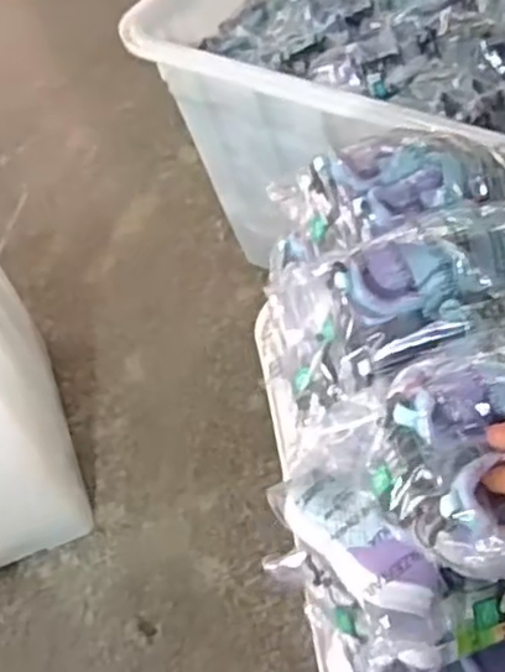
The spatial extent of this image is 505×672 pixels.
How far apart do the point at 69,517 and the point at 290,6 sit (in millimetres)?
1127

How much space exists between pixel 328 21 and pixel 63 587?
1.232 metres

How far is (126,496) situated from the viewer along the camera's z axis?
1.742m

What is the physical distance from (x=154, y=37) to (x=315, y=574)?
4.027 ft

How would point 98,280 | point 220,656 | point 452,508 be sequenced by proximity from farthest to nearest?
point 98,280
point 220,656
point 452,508

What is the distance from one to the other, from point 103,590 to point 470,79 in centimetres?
118.9

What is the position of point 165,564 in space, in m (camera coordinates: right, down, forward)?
(-0.171, 0.473, 1.630)

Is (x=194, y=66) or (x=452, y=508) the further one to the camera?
(x=194, y=66)

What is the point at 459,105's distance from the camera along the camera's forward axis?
1310 millimetres

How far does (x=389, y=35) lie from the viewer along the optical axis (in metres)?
1.477

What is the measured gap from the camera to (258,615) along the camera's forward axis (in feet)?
5.004

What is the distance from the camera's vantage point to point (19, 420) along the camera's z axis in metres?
1.519

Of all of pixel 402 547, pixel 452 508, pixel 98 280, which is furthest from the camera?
pixel 98 280

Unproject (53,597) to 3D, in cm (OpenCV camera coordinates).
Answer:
(-39.0, 53.2, 163.8)

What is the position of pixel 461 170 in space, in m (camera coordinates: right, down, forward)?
(0.186, -0.144, 0.692)

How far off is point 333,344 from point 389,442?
159mm

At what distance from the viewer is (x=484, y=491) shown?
0.479 meters

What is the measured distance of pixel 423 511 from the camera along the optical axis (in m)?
0.496

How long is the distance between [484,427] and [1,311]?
1334 mm

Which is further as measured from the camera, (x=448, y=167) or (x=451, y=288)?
(x=448, y=167)

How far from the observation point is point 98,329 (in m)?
2.052

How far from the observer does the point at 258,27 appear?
65.83 inches

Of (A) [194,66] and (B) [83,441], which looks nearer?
(A) [194,66]
